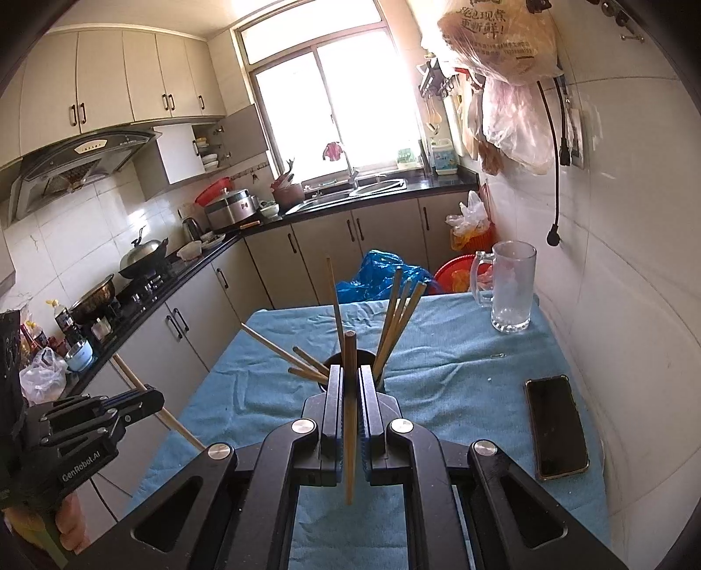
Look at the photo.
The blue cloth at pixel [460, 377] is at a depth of 38.2 centimetres.
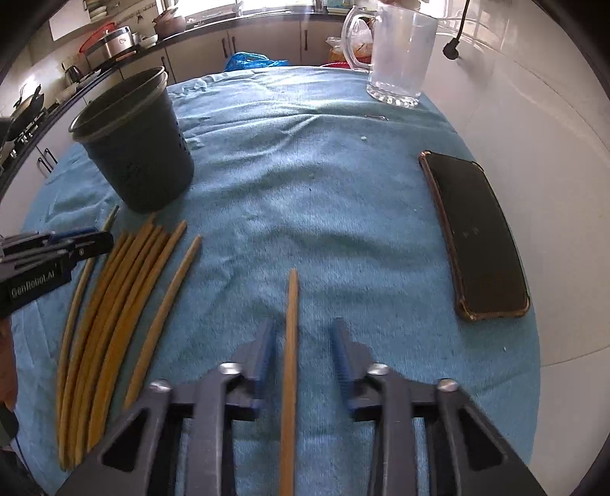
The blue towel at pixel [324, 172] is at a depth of 17.9 centimetres.
